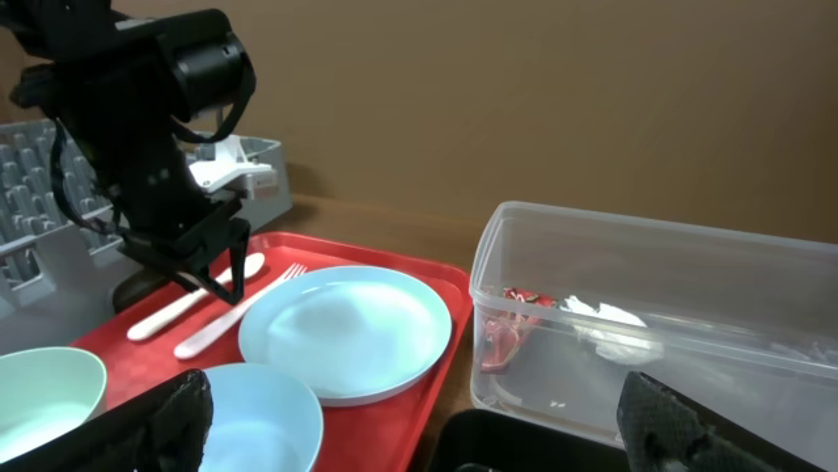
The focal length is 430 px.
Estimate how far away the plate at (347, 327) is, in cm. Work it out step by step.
Actual size ≈ 17.9 cm
Opposite edges: (240, 336), (449, 336)
Size in the image = 449 - 240 = 209 px
Distance = focal length * actual size / size in the image = 430 * 17.9 / 209 = 36.8 cm
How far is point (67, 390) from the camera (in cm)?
29.5
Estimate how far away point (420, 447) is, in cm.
28.6
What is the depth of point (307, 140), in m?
0.674
